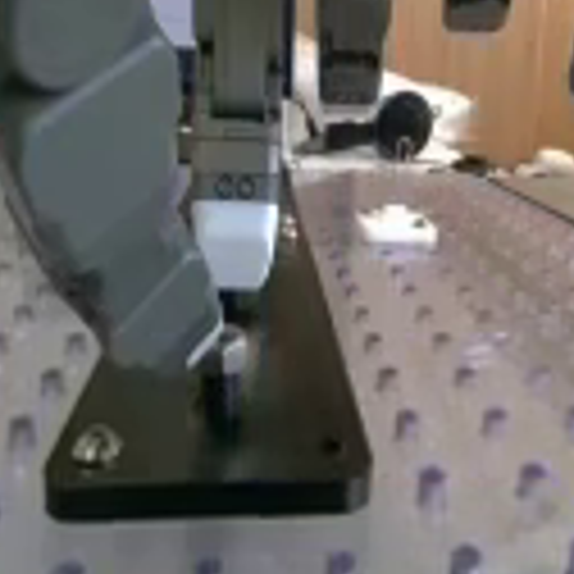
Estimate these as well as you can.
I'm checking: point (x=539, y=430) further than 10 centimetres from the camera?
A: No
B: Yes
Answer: B
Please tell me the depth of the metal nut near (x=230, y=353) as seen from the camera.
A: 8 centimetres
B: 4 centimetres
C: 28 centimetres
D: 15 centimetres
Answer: D
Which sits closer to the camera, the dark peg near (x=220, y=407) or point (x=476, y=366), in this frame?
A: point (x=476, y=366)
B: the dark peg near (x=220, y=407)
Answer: B
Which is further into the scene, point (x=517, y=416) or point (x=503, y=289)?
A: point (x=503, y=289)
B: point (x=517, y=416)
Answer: A
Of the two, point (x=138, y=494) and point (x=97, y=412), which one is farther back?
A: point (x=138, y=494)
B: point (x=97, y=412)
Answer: B
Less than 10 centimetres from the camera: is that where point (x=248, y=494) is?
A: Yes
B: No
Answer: B
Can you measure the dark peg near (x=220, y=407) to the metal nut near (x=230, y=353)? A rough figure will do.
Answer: 1 centimetre.
